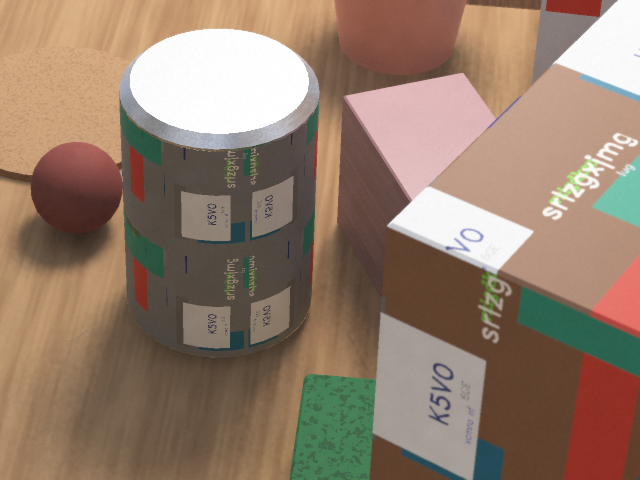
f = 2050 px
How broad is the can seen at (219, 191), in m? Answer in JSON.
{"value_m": 0.072}

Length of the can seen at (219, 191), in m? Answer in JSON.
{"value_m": 0.126}

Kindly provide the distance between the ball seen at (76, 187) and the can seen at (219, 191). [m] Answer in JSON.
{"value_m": 0.108}

